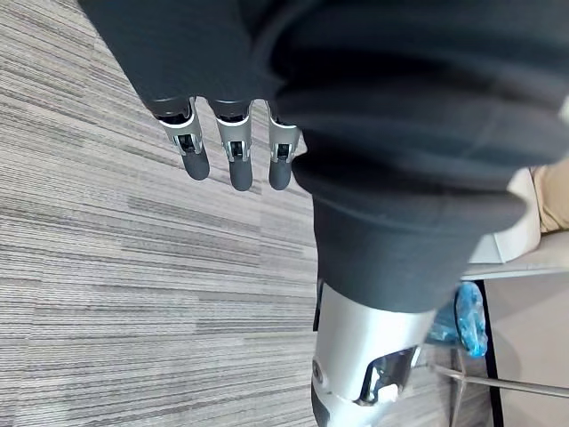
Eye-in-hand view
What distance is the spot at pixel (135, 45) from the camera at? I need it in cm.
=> 7.2
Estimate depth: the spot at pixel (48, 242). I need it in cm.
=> 44.3
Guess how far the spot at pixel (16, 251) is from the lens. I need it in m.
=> 0.418
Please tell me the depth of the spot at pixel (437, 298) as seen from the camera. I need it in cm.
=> 8.2
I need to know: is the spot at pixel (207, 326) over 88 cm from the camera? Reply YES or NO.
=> NO
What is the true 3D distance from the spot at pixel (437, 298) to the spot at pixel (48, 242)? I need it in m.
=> 0.572
